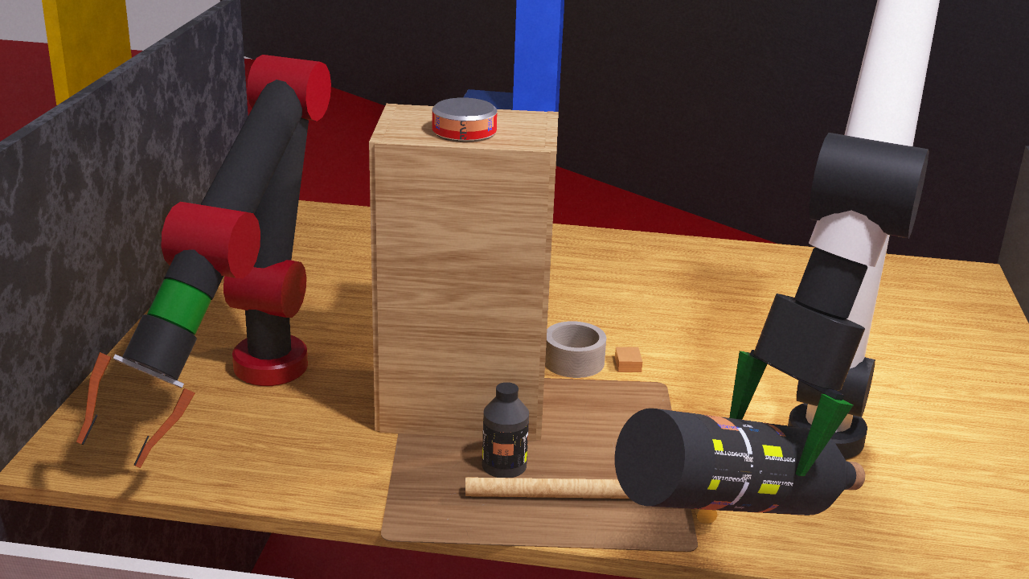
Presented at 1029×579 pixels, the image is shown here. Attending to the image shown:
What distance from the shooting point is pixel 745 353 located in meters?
1.210

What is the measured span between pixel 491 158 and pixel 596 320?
59.7 cm

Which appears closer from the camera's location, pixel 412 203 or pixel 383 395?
pixel 412 203

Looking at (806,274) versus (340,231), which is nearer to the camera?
(806,274)

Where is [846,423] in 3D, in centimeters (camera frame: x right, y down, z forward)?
(47.4, 19.1, 172.0)

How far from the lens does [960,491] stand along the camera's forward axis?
1660mm

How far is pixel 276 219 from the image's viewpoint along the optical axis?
5.849ft

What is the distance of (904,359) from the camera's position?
78.14 inches

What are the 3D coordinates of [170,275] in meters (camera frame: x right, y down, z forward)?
(-0.432, -0.018, 1.515)

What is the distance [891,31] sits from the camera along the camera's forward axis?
125.1 centimetres

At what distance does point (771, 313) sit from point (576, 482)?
0.520 m

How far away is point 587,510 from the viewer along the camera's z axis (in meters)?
1.592

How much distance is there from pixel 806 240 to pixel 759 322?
94.93 inches

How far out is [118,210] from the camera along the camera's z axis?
1900 millimetres

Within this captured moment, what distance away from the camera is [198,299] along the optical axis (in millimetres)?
1516

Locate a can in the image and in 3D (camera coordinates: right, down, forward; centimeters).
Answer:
(464, 120), at (-6.4, -21.6, 153.8)

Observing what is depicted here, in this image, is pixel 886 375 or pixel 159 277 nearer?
pixel 886 375

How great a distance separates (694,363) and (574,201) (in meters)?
2.872
